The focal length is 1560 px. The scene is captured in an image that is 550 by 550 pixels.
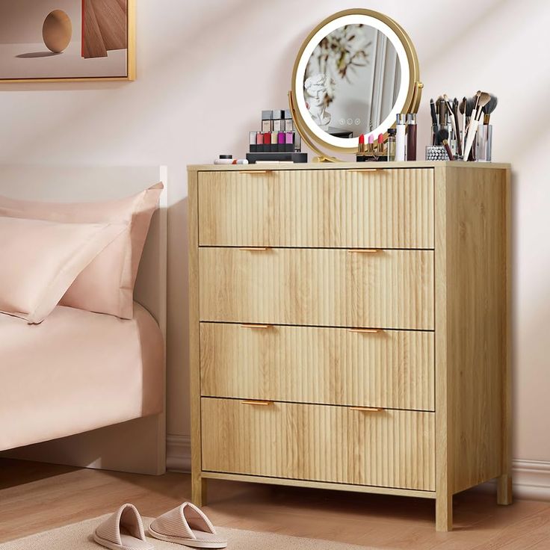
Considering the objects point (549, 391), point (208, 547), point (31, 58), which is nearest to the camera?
point (208, 547)

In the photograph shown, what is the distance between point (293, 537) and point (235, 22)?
1816 mm

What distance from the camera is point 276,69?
4.90 metres

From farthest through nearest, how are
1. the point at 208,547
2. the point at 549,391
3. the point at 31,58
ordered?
the point at 31,58 → the point at 549,391 → the point at 208,547

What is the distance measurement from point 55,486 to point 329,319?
4.07 feet

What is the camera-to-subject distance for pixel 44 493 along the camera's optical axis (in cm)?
473

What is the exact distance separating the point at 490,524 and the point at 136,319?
135 centimetres

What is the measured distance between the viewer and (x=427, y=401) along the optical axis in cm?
399

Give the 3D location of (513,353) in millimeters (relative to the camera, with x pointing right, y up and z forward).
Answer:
(690, -226, 4515)

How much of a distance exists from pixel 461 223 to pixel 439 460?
62cm

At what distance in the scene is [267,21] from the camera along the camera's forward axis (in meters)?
4.92

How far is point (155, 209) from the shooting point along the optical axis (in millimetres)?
4989

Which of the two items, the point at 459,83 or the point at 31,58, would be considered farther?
the point at 31,58

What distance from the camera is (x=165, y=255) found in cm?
510

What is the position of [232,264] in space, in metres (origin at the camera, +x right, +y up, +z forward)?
(-0.12, 0.03, 4.30)

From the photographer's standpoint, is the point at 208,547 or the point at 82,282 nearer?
the point at 208,547

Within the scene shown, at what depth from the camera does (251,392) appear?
4289 mm

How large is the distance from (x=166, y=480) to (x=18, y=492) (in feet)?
1.59

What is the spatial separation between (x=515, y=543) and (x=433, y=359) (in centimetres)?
50

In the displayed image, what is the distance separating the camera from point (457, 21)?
179 inches

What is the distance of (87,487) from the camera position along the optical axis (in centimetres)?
484

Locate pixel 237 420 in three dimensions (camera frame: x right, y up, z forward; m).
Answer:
(-0.10, -0.40, 4.32)

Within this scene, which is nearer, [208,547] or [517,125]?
[208,547]
